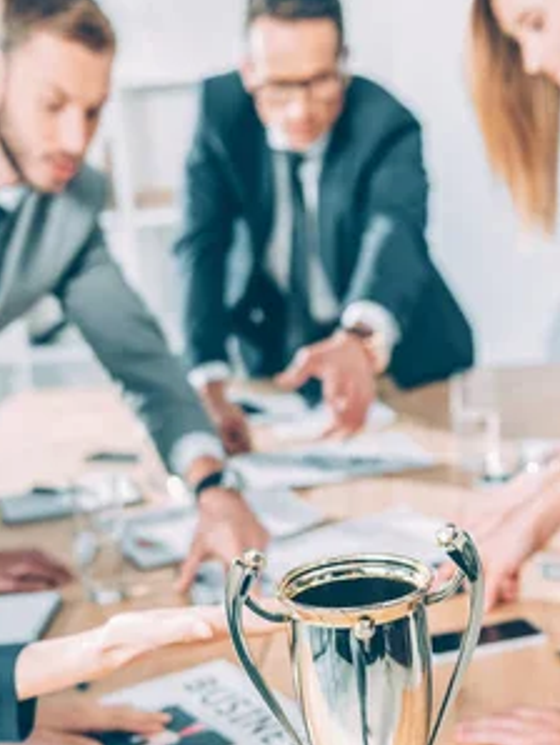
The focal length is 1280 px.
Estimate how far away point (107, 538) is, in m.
1.692
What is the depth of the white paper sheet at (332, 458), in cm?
209.2
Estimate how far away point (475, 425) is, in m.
1.950
